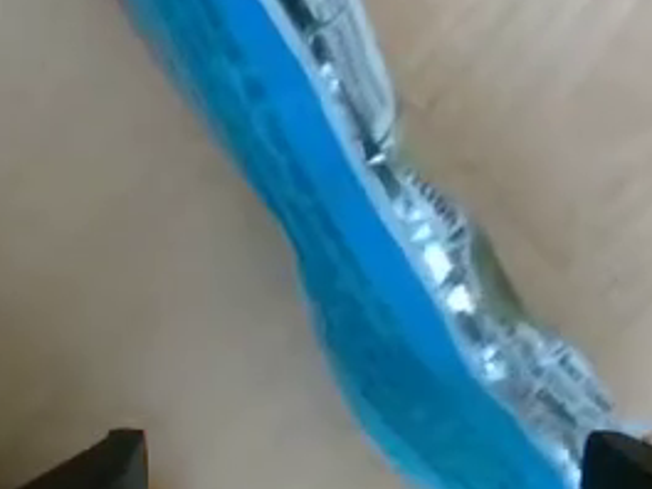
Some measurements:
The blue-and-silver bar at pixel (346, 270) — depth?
approx. 10.4 cm

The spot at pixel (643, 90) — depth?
approx. 12.1 cm

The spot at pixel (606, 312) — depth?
approx. 13.5 cm

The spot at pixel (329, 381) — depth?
approx. 13.2 cm

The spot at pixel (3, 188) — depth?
approx. 11.3 cm

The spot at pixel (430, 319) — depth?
approx. 10.5 cm

